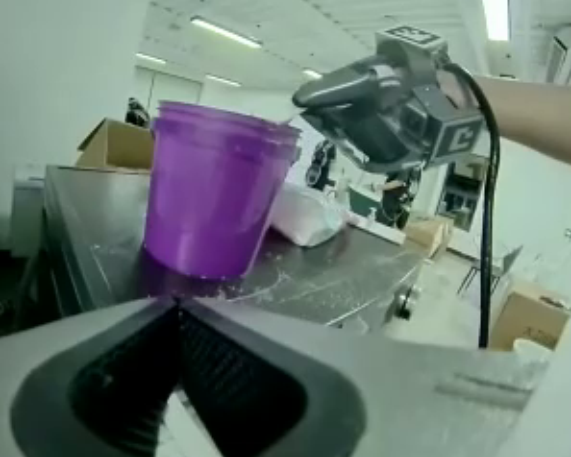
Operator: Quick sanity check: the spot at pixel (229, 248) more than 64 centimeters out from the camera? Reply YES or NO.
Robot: NO
